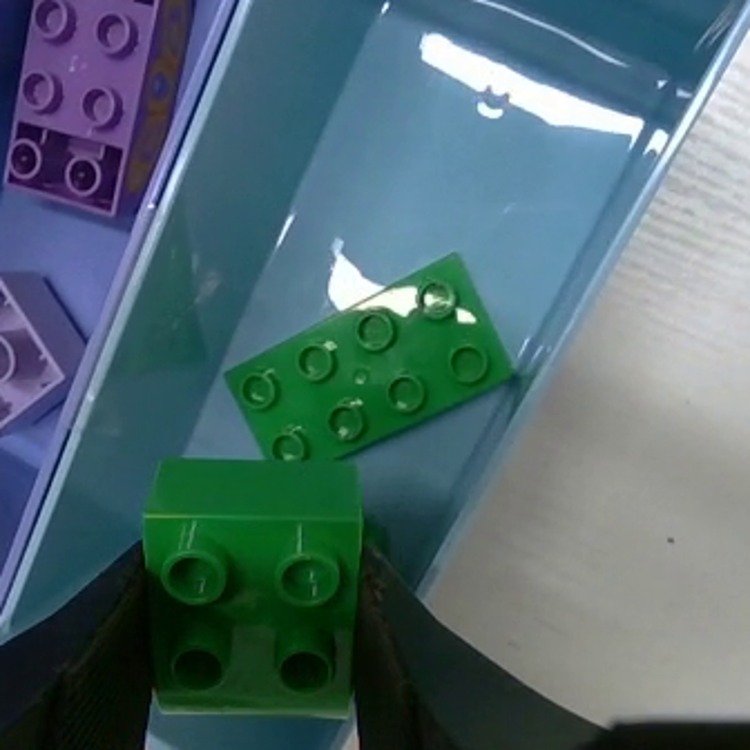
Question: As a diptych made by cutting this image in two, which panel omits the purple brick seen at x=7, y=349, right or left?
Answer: Right.

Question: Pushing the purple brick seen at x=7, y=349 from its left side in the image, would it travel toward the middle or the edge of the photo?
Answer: The middle.

